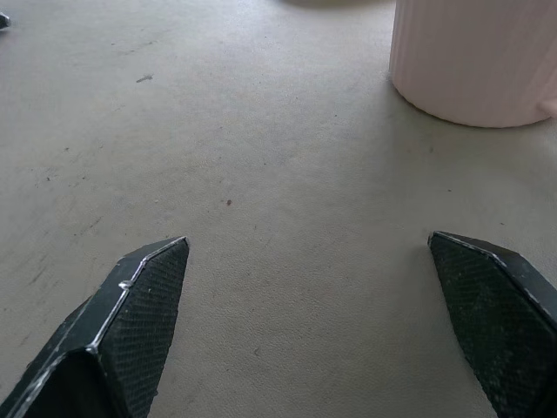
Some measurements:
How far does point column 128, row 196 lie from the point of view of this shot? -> 13 cm.
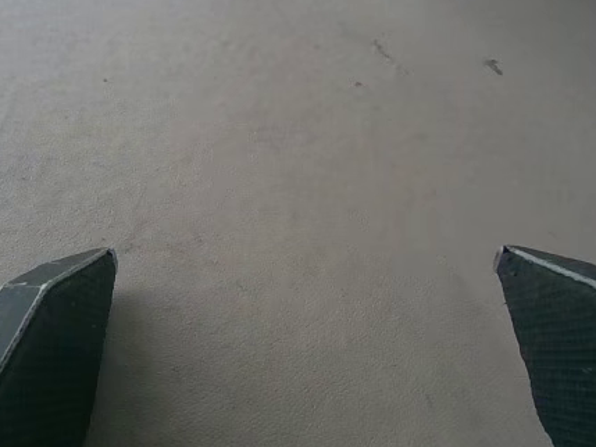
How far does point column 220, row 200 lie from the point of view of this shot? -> 12 cm.
